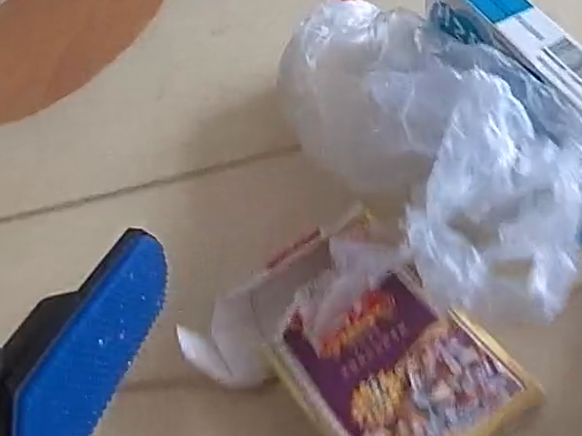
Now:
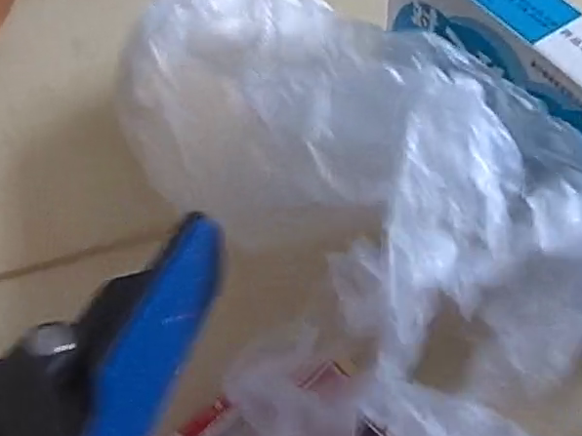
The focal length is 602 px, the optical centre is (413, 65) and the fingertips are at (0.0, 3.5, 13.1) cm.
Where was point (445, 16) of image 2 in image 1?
[453, 10]
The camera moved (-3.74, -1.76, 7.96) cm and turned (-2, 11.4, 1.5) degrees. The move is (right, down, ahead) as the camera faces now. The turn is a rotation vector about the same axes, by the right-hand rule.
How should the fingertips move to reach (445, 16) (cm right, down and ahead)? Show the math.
Same point in image 1: (453, 10)
Lens distortion: small
Corrected for the turn = (453, 10) rotated by (2, -11.4, -1.5) degrees = (331, -11)
Parallax in x = 331 - 445 = -114 px
Pixels from centre = 331 - 413 = -82 px
Depth = (focal length * move right - pixels from centre * move ahead) / parallax = (602 * (-3.74) - (-82) * 7.96) / (-114) = (-2251.48 - (-652.72)) / (-114) = -1598.76 / (-114) = 14.0 cm
Right of the camera = (x - centre x) * depth / focal length = (445 - 413) * 14.0 / 602 = 0.7 cm
Down from the camera = (y - centre y) * depth / focal length = (16 - 65) * 14.0 / 602 = -1.1 cm
Offset = (right, down, depth) - fingertips = (0.7, -1.1, 14.0) - (0.0, 3.5, 13.1) = (0.7, -4.6, 0.9) cm
Between the fingers? no
